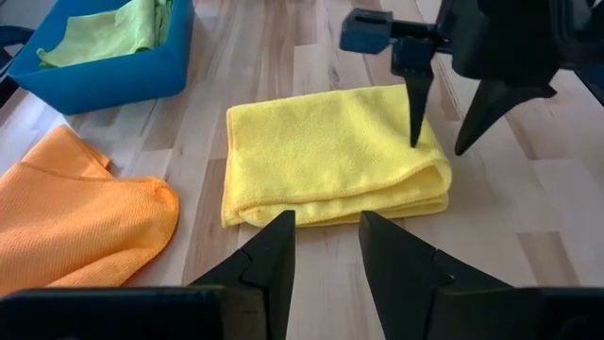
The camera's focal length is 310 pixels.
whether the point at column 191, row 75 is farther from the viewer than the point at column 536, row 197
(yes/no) yes
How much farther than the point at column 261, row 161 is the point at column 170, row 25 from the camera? roughly 0.086 metres
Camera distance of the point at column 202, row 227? roughly 0.273 metres
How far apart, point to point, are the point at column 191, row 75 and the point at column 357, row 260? roughly 0.325 metres
